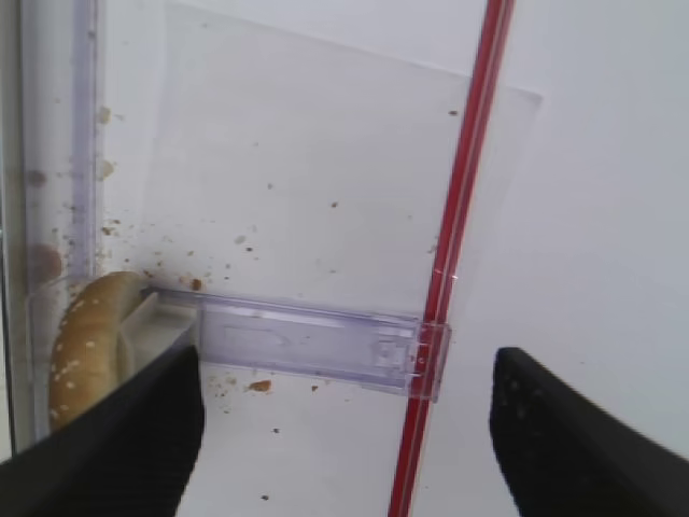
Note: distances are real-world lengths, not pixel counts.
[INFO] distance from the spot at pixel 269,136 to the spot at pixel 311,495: 18 cm
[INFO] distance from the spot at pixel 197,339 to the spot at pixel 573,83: 20 cm
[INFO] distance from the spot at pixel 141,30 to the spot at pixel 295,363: 16 cm
